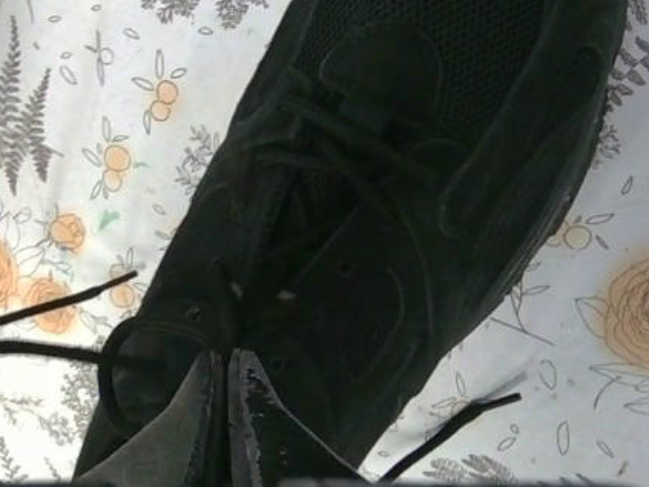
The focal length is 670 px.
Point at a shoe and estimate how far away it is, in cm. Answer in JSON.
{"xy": [381, 202], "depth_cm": 16.6}
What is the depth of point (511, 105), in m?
0.164
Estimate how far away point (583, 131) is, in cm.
18.3
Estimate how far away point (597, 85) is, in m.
0.177
